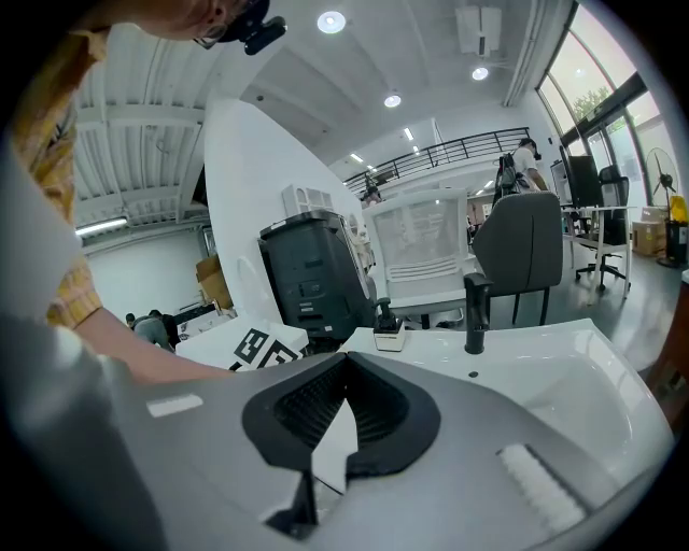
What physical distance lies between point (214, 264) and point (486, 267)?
2373 millimetres

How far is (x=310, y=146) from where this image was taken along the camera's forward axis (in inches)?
212.18

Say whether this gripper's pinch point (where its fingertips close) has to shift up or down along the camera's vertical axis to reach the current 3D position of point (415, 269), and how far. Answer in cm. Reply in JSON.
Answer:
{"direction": "up", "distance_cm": 6.8}

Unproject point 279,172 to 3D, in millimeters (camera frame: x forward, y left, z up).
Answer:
(2251, 1060, 1605)

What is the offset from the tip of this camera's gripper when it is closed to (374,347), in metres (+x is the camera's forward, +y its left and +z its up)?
(0.318, -0.086, -0.154)

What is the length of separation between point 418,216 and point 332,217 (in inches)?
23.88

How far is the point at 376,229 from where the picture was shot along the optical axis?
693 mm

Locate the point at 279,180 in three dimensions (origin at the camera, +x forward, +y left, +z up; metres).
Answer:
(2.279, 1.057, 1.479)

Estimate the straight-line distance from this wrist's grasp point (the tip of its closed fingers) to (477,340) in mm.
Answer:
354

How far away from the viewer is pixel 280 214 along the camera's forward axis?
2270mm

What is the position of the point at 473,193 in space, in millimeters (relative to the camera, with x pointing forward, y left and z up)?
(4312, -4302, 2691)

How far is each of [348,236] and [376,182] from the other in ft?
18.469

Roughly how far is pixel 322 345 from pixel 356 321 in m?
0.320

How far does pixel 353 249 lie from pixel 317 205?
1.831m

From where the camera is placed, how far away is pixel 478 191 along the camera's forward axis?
13.642 ft

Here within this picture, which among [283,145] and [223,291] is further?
[283,145]

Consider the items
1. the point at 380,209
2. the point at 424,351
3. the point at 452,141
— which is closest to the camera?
the point at 424,351

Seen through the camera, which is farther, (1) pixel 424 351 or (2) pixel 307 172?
(2) pixel 307 172

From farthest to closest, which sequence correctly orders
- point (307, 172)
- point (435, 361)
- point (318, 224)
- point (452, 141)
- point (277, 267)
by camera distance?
point (452, 141), point (307, 172), point (277, 267), point (318, 224), point (435, 361)

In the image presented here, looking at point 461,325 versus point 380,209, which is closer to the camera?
point 380,209

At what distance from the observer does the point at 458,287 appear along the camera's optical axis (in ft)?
2.178

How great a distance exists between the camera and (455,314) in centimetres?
118.1

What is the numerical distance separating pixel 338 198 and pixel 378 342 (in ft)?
12.486

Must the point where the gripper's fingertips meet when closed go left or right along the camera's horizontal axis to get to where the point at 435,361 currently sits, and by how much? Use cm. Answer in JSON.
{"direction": "right", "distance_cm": 20.9}

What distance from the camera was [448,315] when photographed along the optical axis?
1181 mm

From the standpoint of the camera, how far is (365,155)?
545.2cm

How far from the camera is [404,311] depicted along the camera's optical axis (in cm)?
72.3
